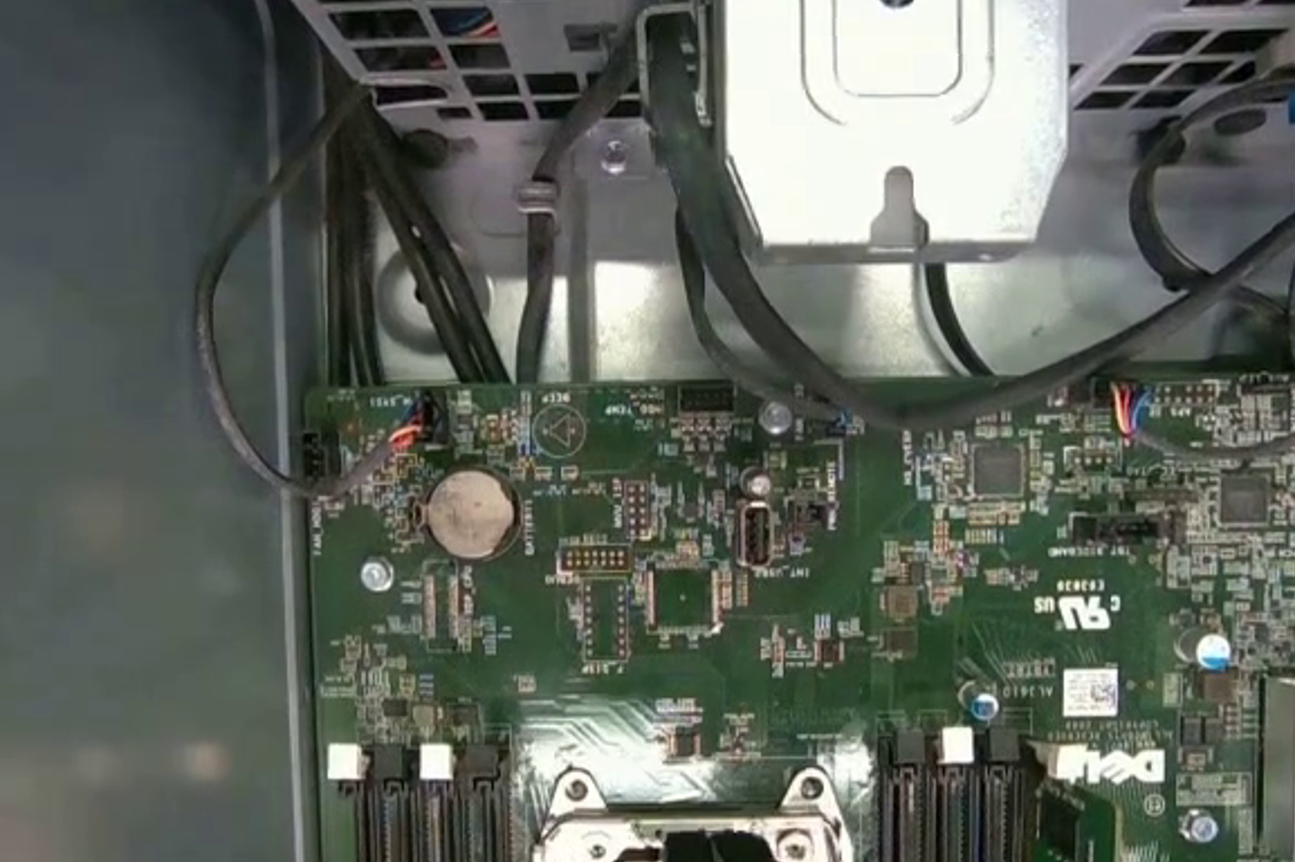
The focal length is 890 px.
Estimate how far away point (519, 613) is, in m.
0.211
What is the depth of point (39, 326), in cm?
12.5
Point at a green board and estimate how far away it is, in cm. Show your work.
Location: (694, 604)
Opposite edges: (318, 690), (1260, 698)
Size in the image = √((1260 - 318)² + (698 - 690)²) = 942 px
Physical size ≈ 22.5 cm
Distance = focal length × physical size / size in the image = 890 × 22.5 / 942 = 21.3 cm
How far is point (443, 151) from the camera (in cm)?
21.9
